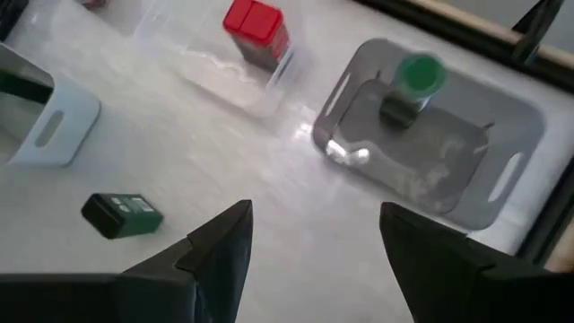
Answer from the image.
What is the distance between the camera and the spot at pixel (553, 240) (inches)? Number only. 12.4
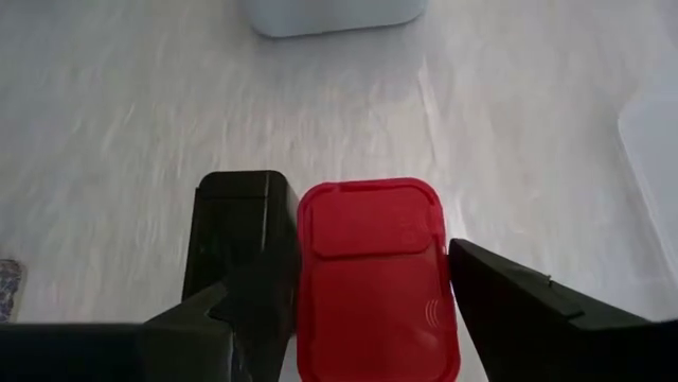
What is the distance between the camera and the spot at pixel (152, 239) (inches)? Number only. 7.8
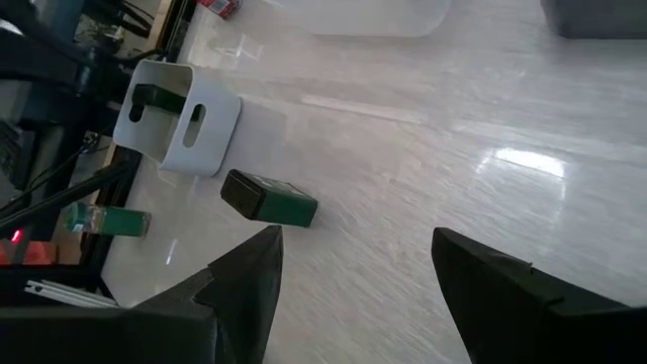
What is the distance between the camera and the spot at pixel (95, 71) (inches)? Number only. 20.3
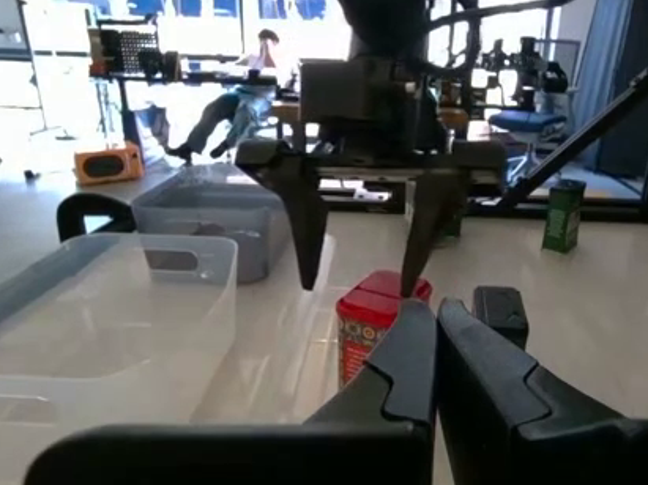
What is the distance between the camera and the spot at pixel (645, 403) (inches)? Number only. 14.4
